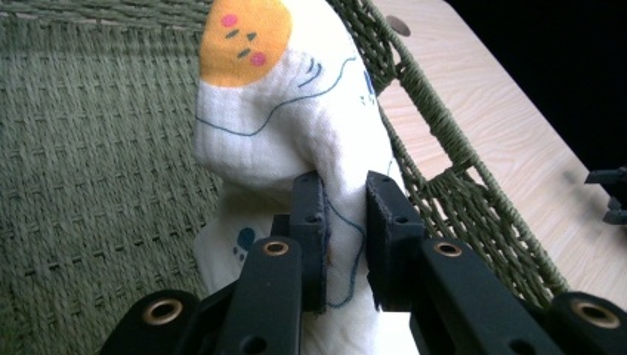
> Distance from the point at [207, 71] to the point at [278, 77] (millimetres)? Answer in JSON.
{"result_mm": 24}
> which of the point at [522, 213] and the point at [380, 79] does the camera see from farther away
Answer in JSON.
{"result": "point at [522, 213]"}
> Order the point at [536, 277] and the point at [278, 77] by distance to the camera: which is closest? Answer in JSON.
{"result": "point at [278, 77]"}
